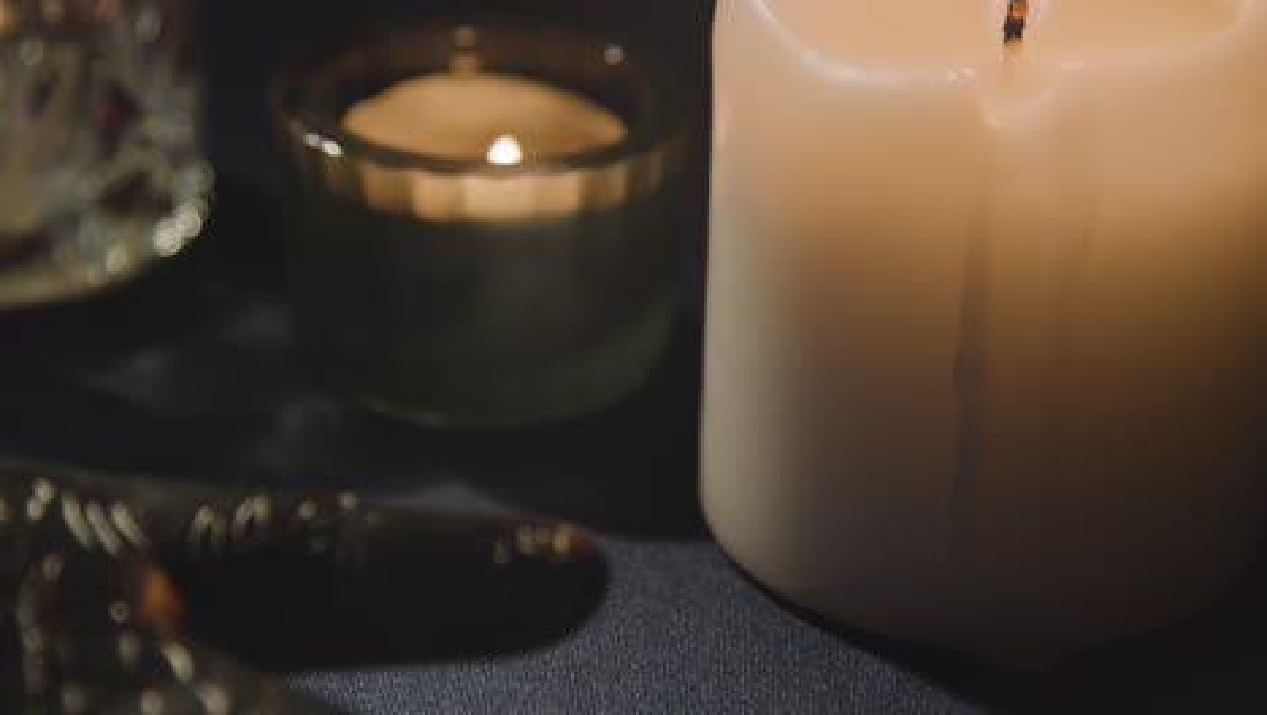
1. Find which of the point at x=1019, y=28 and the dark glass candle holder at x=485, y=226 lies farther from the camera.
The more distant is the dark glass candle holder at x=485, y=226.
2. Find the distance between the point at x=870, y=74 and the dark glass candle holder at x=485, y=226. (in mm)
The distance is about 80 millimeters.
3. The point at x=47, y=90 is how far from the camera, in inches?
The depth is 17 inches.
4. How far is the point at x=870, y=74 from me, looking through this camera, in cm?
34 centimeters or so.
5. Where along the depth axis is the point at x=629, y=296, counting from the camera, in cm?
It's about 41 centimeters away.
